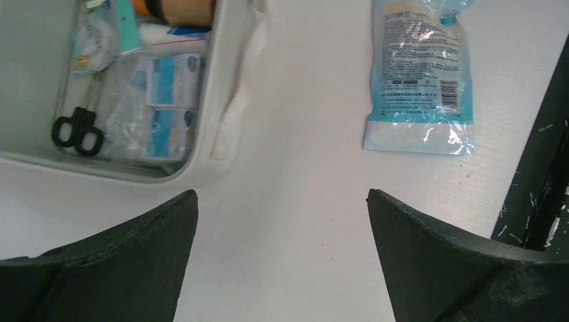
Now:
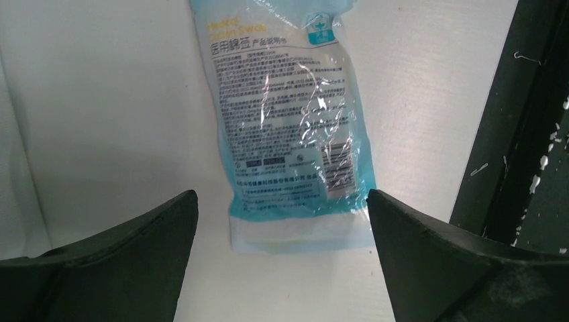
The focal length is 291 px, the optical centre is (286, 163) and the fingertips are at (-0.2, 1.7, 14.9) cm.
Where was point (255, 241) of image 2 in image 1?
[382, 138]
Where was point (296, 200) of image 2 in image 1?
[420, 108]
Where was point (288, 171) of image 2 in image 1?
[419, 89]
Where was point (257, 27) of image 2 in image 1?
[415, 7]
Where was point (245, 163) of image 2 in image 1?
[392, 81]
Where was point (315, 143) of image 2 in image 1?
[437, 77]
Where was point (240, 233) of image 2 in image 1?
[374, 131]
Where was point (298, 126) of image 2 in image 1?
[429, 63]
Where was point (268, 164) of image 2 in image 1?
[405, 84]
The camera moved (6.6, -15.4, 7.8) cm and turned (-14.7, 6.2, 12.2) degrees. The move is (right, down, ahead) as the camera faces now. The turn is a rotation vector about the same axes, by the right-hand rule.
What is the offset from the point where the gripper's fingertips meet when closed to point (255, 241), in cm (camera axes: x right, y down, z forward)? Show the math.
In image 1: (382, 138)
Lens distortion: small
Corrected for the turn = (382, 138) rotated by (14.7, -6.2, -12.2) degrees = (337, 44)
Shift in y = 44 - 241 = -197 px
Pixels from centre = 44 - 163 = -119 px
Depth = (focal length * move down - pixels from centre * move ahead) / shift = (291 * (-15.4) - (-119) * 7.8) / (-197) = (-4481.4 - (-928.2)) / (-197) = -3553.2 / (-197) = 18.0 cm
Right of the camera = (x - centre x) * depth / focal length = (255 - 286) * 18.0 / 291 = -1.9 cm
Down from the camera = (y - centre y) * depth / focal length = (241 - 163) * 18.0 / 291 = 4.8 cm
Offset = (right, down, depth) - fingertips = (-1.9, 4.8, 18.0) - (-0.2, 1.7, 14.9) = (-1.7, 3.1, 3.1) cm
Between the fingers? no
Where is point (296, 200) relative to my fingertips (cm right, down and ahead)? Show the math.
In image 1: (420, 108)
Lens distortion: small
Corrected for the turn = (420, 108) rotated by (14.7, -6.2, -12.2) degrees = (371, 3)
Shift in y = 3 - 200 = -197 px
Pixels from centre = 3 - 163 = -160 px
Depth = (focal length * move down - pixels from centre * move ahead) / shift = (291 * (-15.4) - (-160) * 7.8) / (-197) = (-4481.4 - (-1248)) / (-197) = -3233.4 / (-197) = 16.4 cm
Right of the camera = (x - centre x) * depth / focal length = (296 - 286) * 16.4 / 291 = 0.6 cm
Down from the camera = (y - centre y) * depth / focal length = (200 - 163) * 16.4 / 291 = 2.1 cm
Offset = (right, down, depth) - fingertips = (0.6, 2.1, 16.4) - (-0.2, 1.7, 14.9) = (0.8, 0.4, 1.5) cm
Between the fingers? maybe
